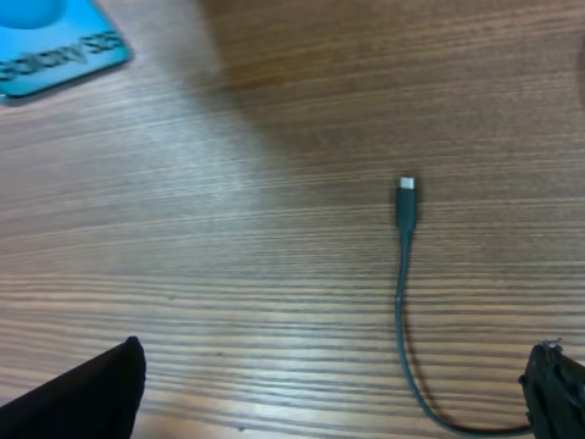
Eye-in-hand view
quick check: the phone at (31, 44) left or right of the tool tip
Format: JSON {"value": "left"}
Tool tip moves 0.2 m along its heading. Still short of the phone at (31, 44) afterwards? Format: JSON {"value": false}
